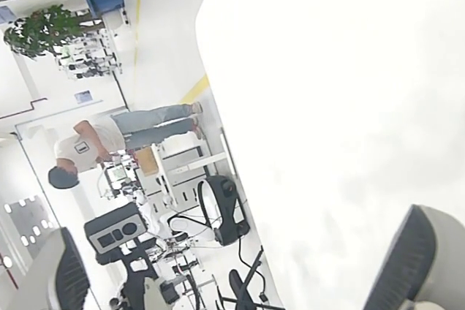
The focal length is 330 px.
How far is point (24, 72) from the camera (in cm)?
557.8
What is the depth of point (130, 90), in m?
6.100
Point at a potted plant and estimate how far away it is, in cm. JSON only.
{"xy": [39, 34], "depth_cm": 471.2}
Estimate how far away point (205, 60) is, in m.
0.594
